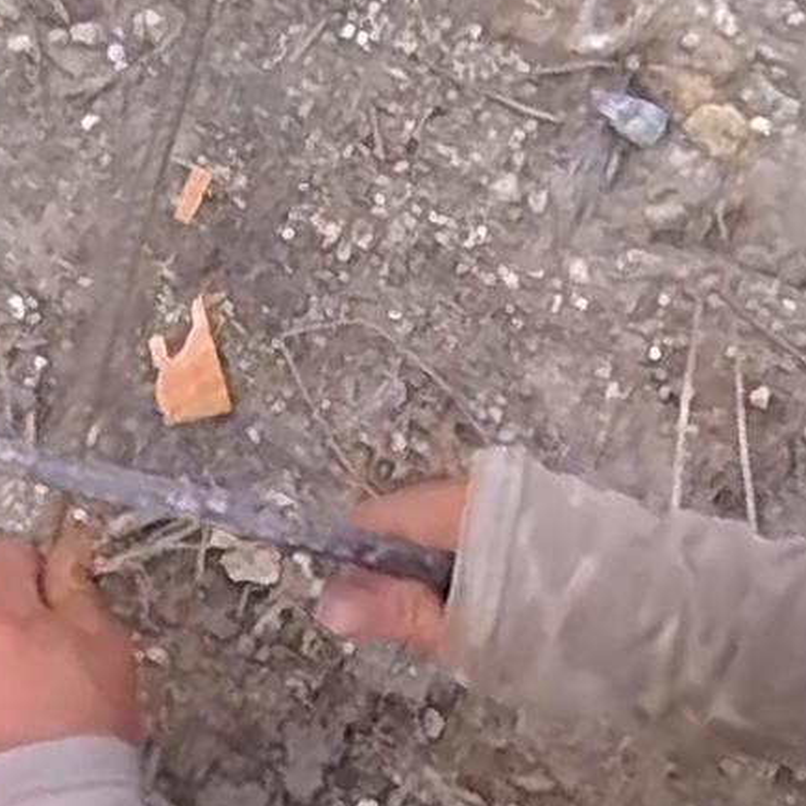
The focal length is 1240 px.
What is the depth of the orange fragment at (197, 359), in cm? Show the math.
Edges: (195, 298), (227, 415)
Real size ≈ 5.8 cm
Apparent size = √((227 - 195)² + (415 - 298)²) = 121 px
Depth = focal length × real size / apparent size = 1240 × 5.8 / 121 = 59.4 cm
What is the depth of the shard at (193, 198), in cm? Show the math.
Edges: (205, 167), (180, 222)
Real size ≈ 3.0 cm
Apparent size = √((205 - 180)² + (222 - 167)²) = 60 px
Depth = focal length × real size / apparent size = 1240 × 3.0 / 60 = 62.0 cm
